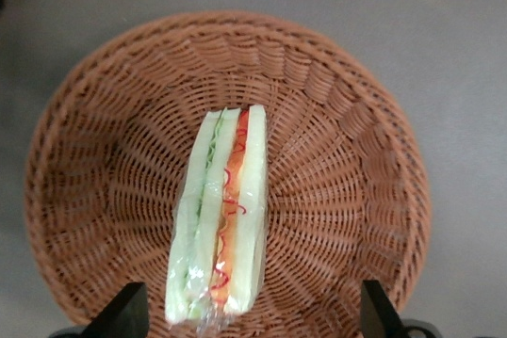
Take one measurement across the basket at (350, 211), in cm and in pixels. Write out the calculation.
Actual size ≈ 28.8 cm
Opposite edges: (25, 200), (428, 200)
Size in pixels = 428 - 25 = 403 px
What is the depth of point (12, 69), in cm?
29.7
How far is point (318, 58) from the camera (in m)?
0.238
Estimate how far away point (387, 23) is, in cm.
28.9
